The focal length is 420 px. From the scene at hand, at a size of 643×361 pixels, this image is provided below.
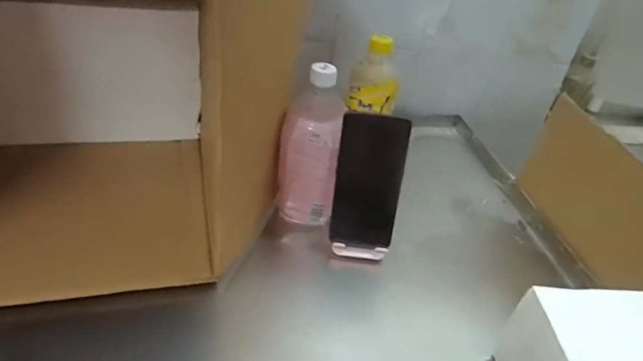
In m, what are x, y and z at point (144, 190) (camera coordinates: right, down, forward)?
(-0.270, 0.015, 0.645)

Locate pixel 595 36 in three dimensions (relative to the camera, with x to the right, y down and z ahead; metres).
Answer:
(0.581, -0.306, 0.895)

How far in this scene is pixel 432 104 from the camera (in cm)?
79.9

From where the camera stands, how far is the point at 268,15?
41.9cm

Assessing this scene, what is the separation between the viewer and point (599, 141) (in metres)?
0.50

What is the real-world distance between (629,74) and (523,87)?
12.72 inches

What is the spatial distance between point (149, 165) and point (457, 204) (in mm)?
471

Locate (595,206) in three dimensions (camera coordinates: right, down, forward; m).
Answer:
(0.323, 0.031, 0.497)

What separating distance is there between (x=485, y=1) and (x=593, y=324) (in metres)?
0.55

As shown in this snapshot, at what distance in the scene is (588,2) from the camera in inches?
28.23

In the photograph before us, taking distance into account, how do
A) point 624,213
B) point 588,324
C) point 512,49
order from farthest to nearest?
1. point 512,49
2. point 624,213
3. point 588,324

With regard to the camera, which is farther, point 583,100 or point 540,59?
point 583,100

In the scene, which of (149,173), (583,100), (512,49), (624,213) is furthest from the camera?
(583,100)

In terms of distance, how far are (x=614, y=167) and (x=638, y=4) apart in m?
0.58

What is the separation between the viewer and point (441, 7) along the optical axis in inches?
27.56

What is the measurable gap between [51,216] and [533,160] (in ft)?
2.17

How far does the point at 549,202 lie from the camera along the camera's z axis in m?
0.57

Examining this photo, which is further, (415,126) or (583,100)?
(583,100)

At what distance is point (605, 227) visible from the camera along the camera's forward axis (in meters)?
0.48

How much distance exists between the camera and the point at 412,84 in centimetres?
77.8

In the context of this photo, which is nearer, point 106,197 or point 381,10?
point 106,197

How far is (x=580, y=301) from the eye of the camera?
35.7 cm

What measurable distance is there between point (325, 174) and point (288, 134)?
2.57 inches
